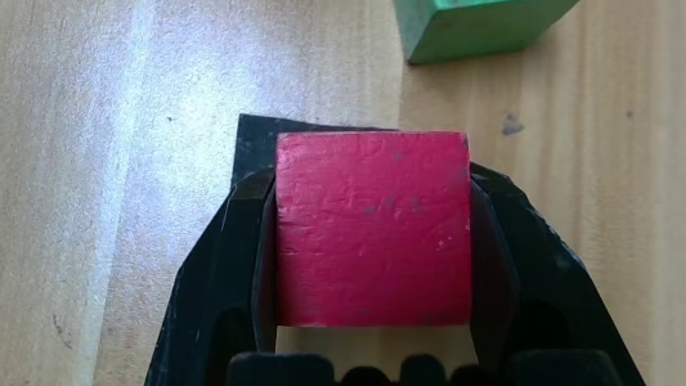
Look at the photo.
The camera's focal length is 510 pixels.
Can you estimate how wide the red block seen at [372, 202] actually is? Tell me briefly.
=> 3.9 cm, roughly.
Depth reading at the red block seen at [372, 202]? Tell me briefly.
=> Roughly 10.5 cm.
